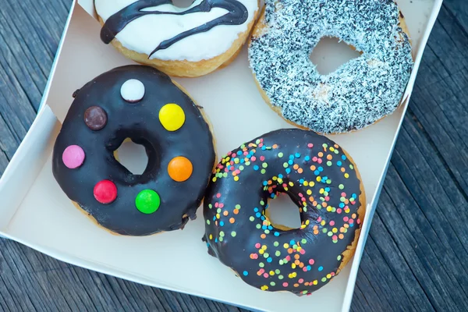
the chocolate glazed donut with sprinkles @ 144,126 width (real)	9.1cm
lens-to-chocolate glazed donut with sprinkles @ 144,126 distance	40.7cm
